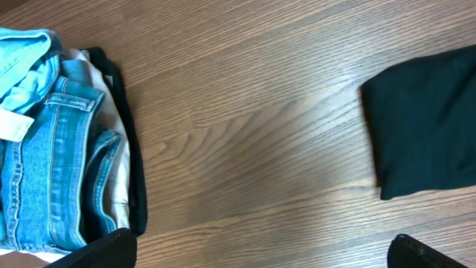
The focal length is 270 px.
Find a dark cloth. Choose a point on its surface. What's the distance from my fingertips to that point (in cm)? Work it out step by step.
Where the fingertips would meet: at (261, 243), depth: about 9.5 cm
Dark cloth: at (445, 100), depth: about 30.9 cm
Forward = object depth - fingertip depth = 30.9 - 9.5 = 21.4 cm
Right of the fingertips: about 21.3 cm
Down from the fingertips: about -9.1 cm
Straight-line distance = sqrt(forward^2 + right^2 + down^2) = sqrt(21.4^2 + 21.3^2 + (-9.1)^2) = 31.5 cm
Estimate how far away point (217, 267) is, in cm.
37.4
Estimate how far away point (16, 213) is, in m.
0.272
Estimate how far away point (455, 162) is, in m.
0.313
